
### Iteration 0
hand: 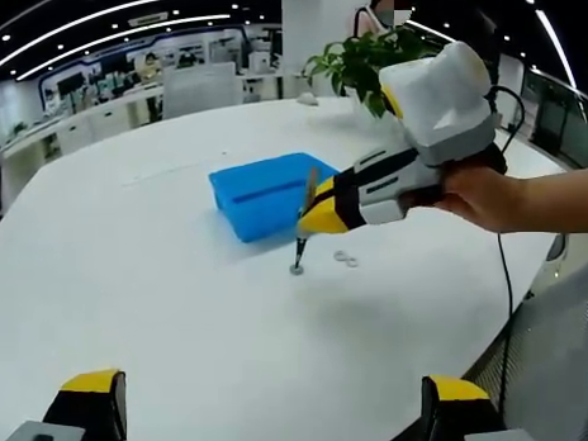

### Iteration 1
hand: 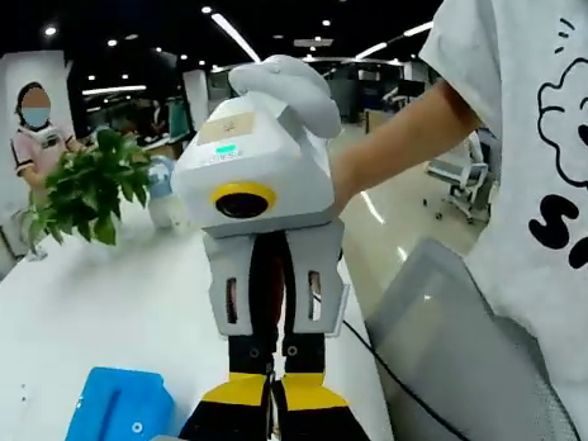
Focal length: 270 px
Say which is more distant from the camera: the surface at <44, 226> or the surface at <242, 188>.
The surface at <44, 226>

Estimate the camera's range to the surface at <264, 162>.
9.6 centimeters

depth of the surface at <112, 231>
51.7 centimeters

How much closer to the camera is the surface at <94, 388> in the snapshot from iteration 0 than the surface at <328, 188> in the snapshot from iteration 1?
5.4 centimeters

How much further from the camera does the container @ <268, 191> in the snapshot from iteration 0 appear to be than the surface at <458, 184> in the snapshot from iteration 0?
26.2 centimeters

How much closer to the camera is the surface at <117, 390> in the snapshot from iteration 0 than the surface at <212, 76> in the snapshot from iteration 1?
522.5 centimeters

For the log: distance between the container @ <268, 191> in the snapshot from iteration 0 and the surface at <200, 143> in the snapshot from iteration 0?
34.8 centimeters

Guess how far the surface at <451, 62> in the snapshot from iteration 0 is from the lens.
12.1 centimeters

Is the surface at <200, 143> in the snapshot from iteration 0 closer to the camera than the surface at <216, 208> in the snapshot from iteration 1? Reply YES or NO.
NO

